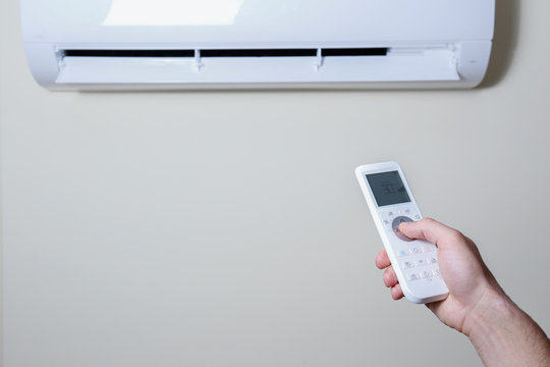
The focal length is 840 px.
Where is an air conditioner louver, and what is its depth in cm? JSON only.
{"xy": [255, 65], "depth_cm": 120.4}
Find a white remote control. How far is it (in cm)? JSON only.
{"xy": [395, 243], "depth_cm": 104.9}
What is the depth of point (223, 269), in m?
1.315
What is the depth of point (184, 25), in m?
1.170
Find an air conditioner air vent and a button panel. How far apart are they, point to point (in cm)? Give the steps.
Air conditioner air vent: pixel (236, 51), depth ≈ 122.1 cm
Button panel: pixel (408, 248), depth ≈ 104.7 cm
Difference across the image ≈ 35.0 cm
Depth difference = 122.1 - 104.7 = 17.4 cm
Straight-line distance = √(difference across the image² + depth difference²) = √(35.0² + 17.4²) = 39.1 cm
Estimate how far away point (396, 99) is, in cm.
129.5
